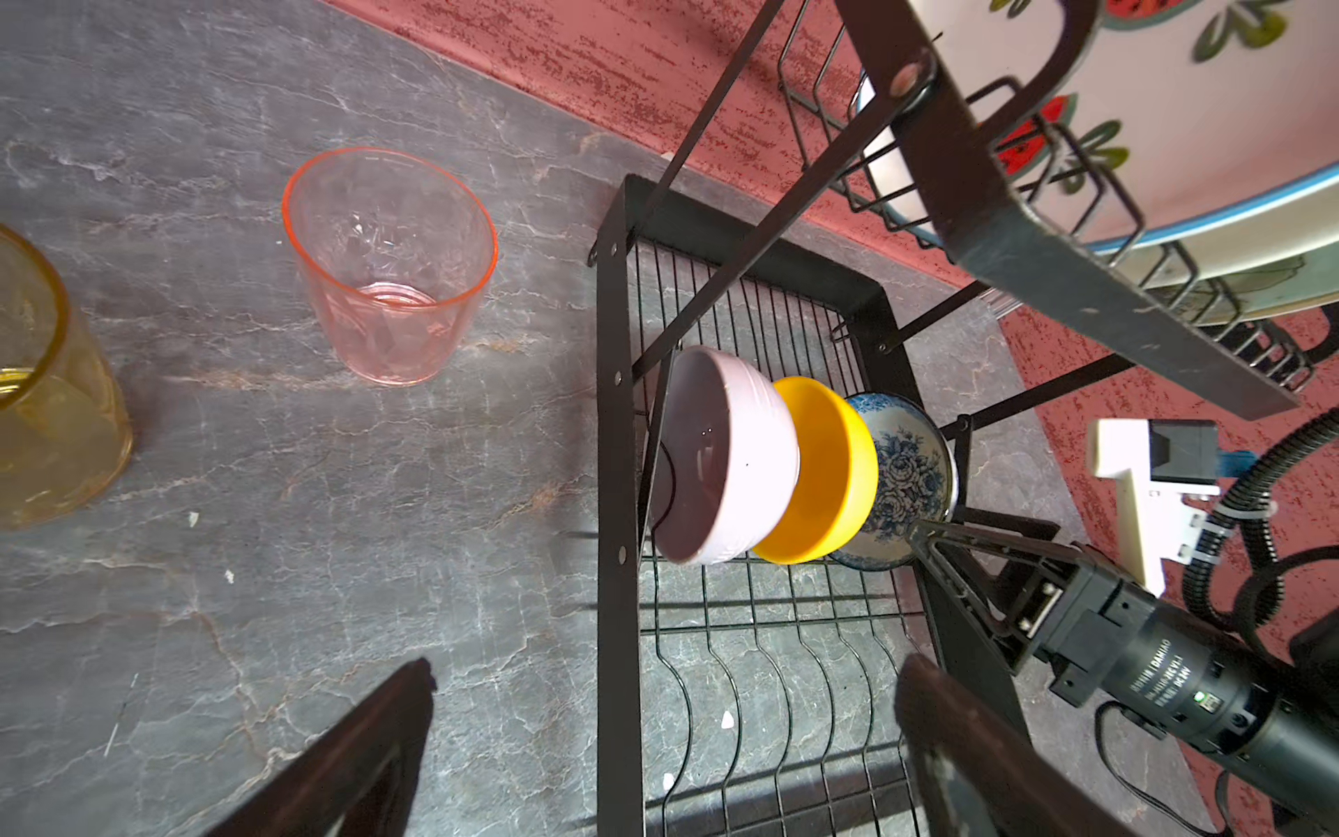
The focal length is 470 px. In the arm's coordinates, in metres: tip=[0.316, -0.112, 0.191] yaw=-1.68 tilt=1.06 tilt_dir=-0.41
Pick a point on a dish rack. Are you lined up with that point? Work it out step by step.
Dish rack: at (750, 655)
Spot straight below the gripper: (487, 697)
Offset right in the image ~ 0.163 m
Offset up in the image ~ 0.022 m
Image right, in the arm's axes = (cos(yaw), sin(yaw)) = (cos(-1.68), sin(-1.68)) = (-0.109, -0.994)
Image up, in the arm's axes = (-sin(yaw), cos(yaw)) = (0.994, -0.109)
Move = offset right * image right + offset up * image up = 0.163 * (-0.109, -0.994) + 0.022 * (0.994, -0.109) = (0.004, -0.164) m
Target = tip + move = (0.316, -0.112) + (0.004, -0.164) = (0.320, -0.276) m
Distance to move = sqrt(0.004**2 + (-0.164)**2) = 0.164 m
Lined up (within 0.02 m)? 0.164 >= 0.02, so no
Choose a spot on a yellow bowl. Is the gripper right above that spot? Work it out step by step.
Yellow bowl: at (830, 507)
Spot straight below the gripper: (487, 697)
Offset right in the image ~ 0.151 m
Offset up in the image ~ 0.085 m
Image right, in the arm's axes = (cos(yaw), sin(yaw)) = (cos(-1.68), sin(-1.68)) = (-0.109, -0.994)
Image up, in the arm's axes = (-sin(yaw), cos(yaw)) = (0.994, -0.109)
Move = offset right * image right + offset up * image up = 0.151 * (-0.109, -0.994) + 0.085 * (0.994, -0.109) = (0.068, -0.159) m
Target = tip + move = (0.316, -0.112) + (0.068, -0.159) = (0.384, -0.271) m
Distance to move = sqrt(0.068**2 + (-0.159)**2) = 0.173 m
Lined up (within 0.02 m)? 0.173 >= 0.02, so no
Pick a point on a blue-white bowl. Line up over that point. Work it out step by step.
Blue-white bowl: at (918, 475)
Spot straight below the gripper: (487, 697)
Offset right in the image ~ 0.260 m
Offset up in the image ~ 0.129 m
Image right, in the arm's axes = (cos(yaw), sin(yaw)) = (cos(-1.68), sin(-1.68)) = (-0.109, -0.994)
Image up, in the arm's axes = (-sin(yaw), cos(yaw)) = (0.994, -0.109)
Move = offset right * image right + offset up * image up = 0.260 * (-0.109, -0.994) + 0.129 * (0.994, -0.109) = (0.100, -0.273) m
Target = tip + move = (0.316, -0.112) + (0.100, -0.273) = (0.416, -0.385) m
Distance to move = sqrt(0.100**2 + (-0.273)**2) = 0.291 m
Lined up already (within 0.02 m)? 0.291 >= 0.02, so no
